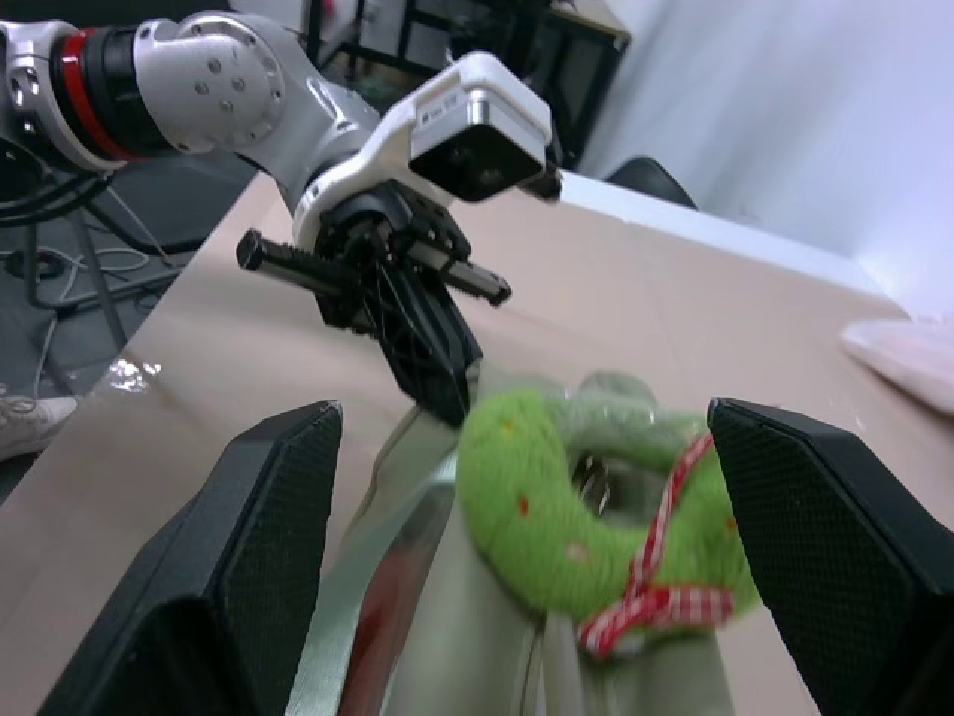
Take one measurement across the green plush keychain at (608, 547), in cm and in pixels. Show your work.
Real size ≈ 5.1 cm
Opposite edges: (565, 398), (633, 631)
Size in the image = √((633 − 565)² + (631 − 398)²) = 243 px
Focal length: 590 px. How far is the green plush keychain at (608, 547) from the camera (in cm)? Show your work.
Distance from the camera = focal length × real size / size in the image = 590 × 5.1 / 243 = 12.4 cm
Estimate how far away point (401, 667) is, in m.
0.116
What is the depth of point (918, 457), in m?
0.483
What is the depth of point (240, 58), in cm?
24.2
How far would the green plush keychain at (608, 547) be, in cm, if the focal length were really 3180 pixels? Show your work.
Distance from the camera = focal length × real size / size in the image = 3180 × 5.1 / 243 = 66.7 cm
